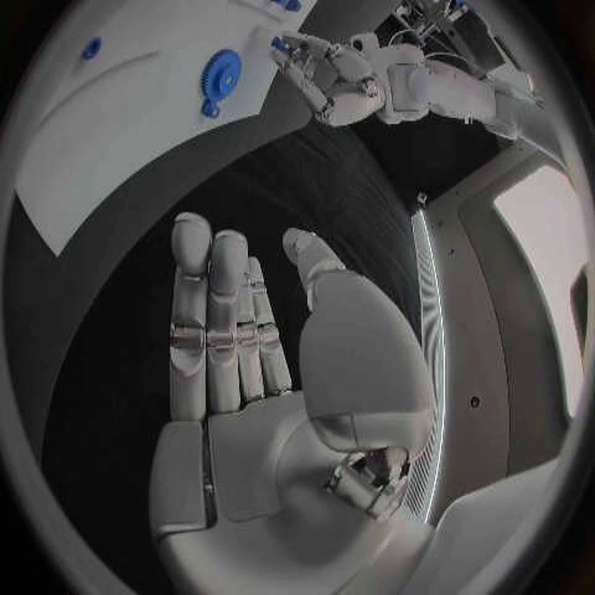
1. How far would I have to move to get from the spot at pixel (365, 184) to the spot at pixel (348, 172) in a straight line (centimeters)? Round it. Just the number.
28
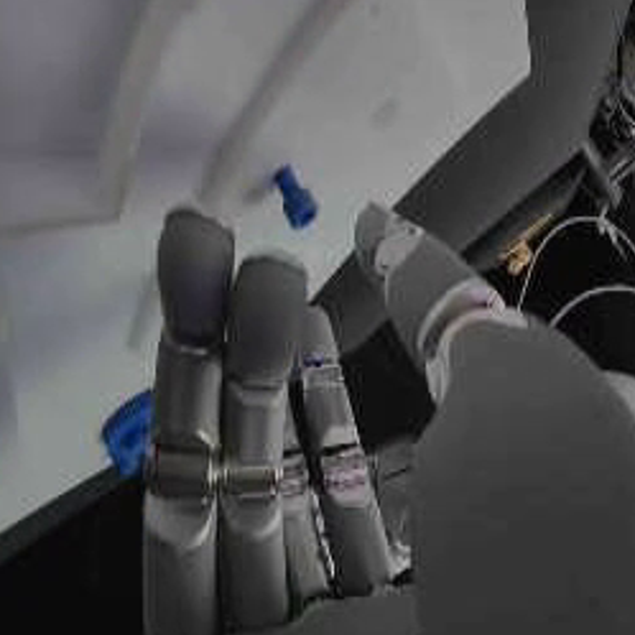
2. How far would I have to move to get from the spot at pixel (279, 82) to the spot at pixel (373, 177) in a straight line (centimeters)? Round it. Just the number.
10
